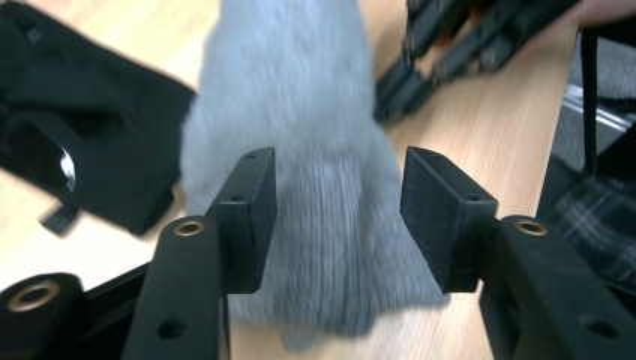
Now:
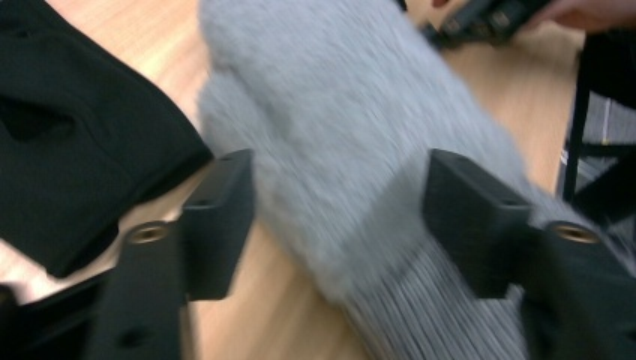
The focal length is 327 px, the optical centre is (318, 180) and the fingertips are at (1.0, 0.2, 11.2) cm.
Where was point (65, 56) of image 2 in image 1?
[102, 70]
